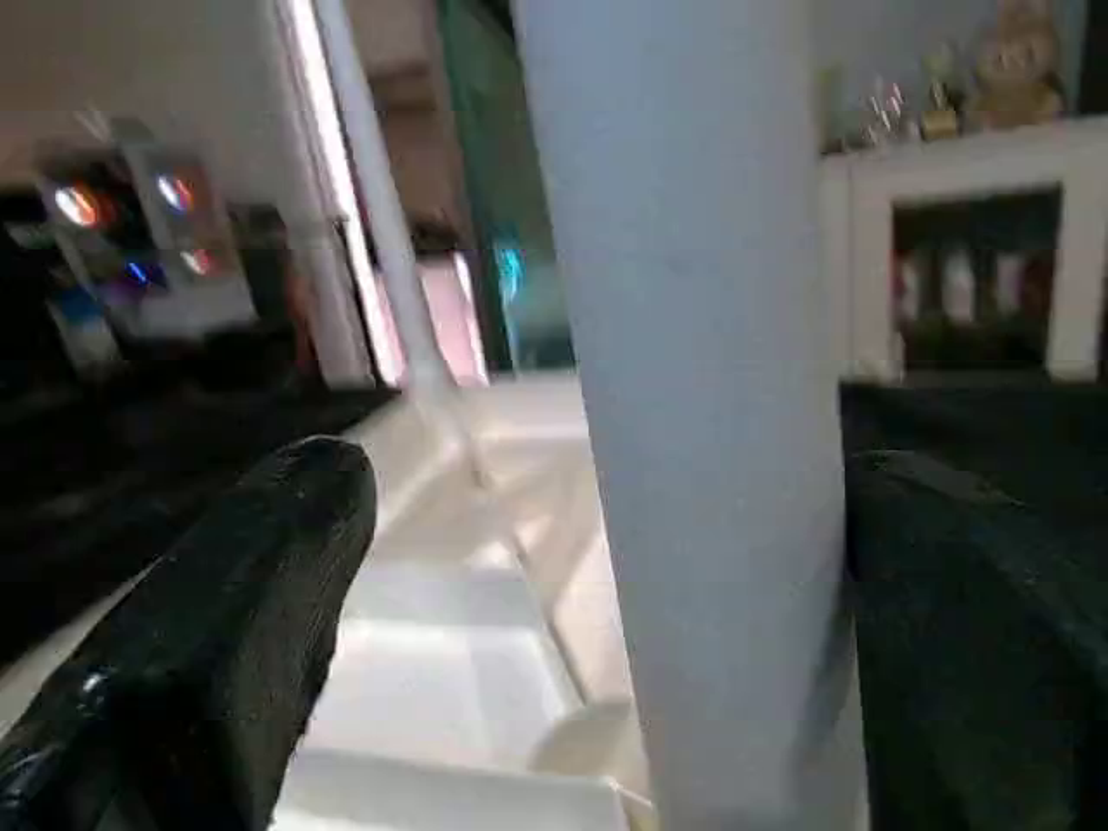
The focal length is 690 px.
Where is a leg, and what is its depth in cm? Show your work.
Location: (693, 383)
Endpoints: (589, 423), (838, 403)
Size in the image = √((838 - 589)² + (423 - 403)²) = 250 px
Physical size ≈ 3.4 cm
Depth = focal length × physical size / size in the image = 690 × 3.4 / 250 = 9.4 cm
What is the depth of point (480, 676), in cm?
27.4
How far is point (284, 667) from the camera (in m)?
0.073
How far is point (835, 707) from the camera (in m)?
0.099
